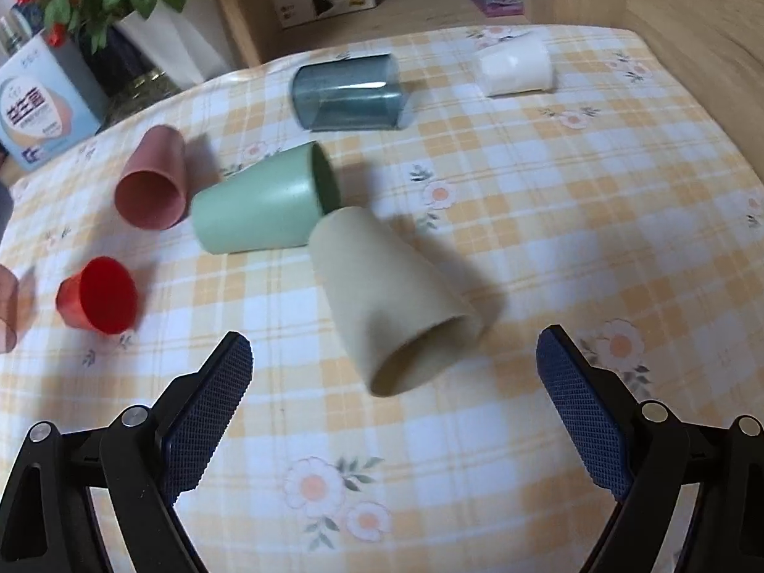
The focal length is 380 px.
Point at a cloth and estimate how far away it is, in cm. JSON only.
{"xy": [600, 208], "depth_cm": 27.6}
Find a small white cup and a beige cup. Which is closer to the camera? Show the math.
Small white cup: pixel (511, 66), depth ≈ 33.0 cm
Beige cup: pixel (402, 325), depth ≈ 17.4 cm
Depths: 17.4 < 33.0
Answer: beige cup
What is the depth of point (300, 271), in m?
0.281
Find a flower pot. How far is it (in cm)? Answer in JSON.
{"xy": [186, 44], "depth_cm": 40.4}
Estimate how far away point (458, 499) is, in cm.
17.9
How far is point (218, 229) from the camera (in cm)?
25.9
